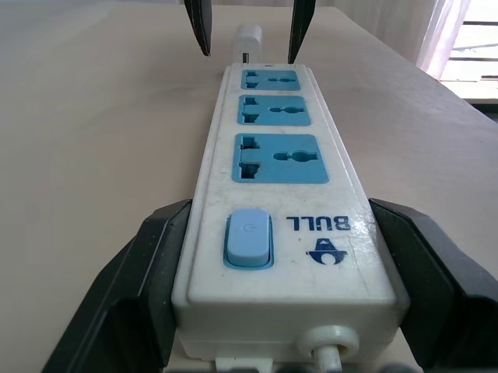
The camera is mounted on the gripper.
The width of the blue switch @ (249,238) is 0.013m.
